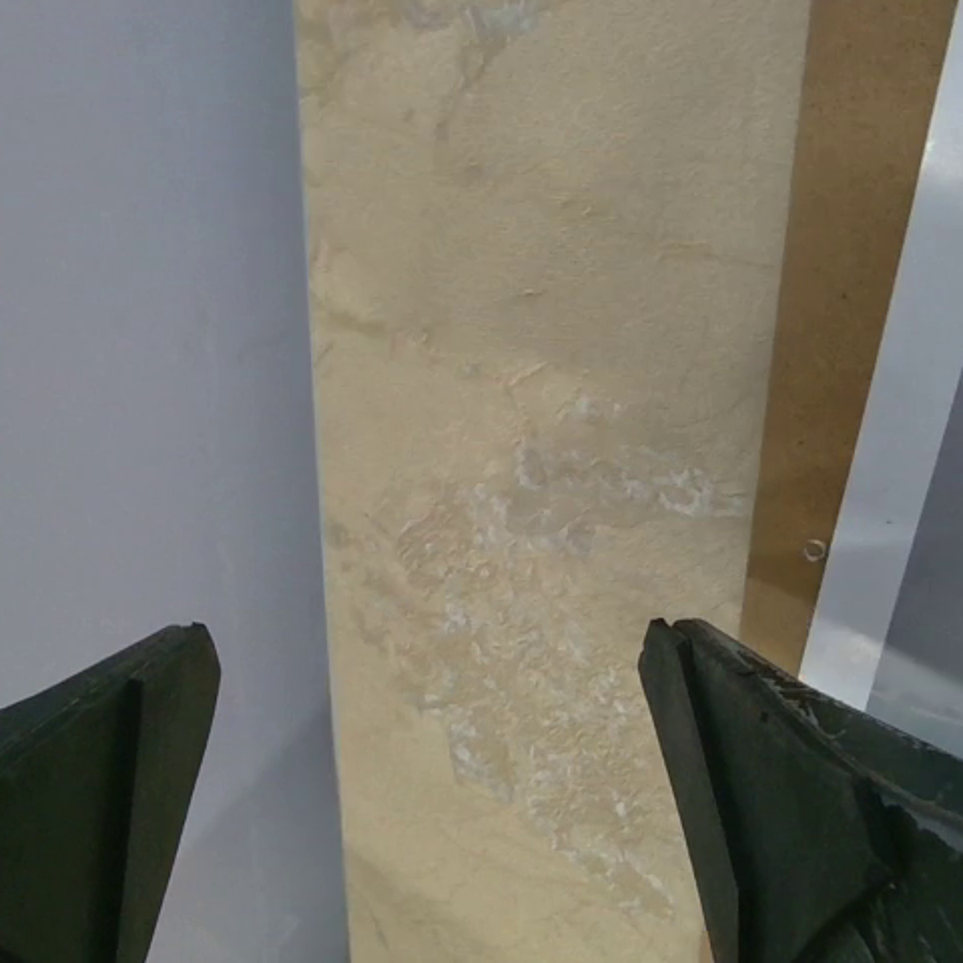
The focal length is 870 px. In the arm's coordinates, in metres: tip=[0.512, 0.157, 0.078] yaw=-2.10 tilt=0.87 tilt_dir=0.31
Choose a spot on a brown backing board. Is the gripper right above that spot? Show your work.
Brown backing board: pixel (843, 301)
Where the gripper would land: (609, 552)
Offset right in the image ≈ 0.044 m
Offset up in the image ≈ 0.056 m
Image right, in the arm's axes = (cos(yaw), sin(yaw)) = (cos(-2.10), sin(-2.10)) = (-0.505, -0.863)
Image up, in the arm's axes = (-sin(yaw), cos(yaw)) = (0.863, -0.505)
Move = offset right · image right + offset up · image up = 0.044 · (-0.505, -0.863) + 0.056 · (0.863, -0.505) = (0.026, -0.066) m
New position = tip + move = (0.512, 0.157) + (0.026, -0.066) = (0.538, 0.091) m
Distance to move = √(0.026² + (-0.066)²) = 0.071 m
Lined up (within 0.02 m)? 0.071 ≥ 0.02, so no
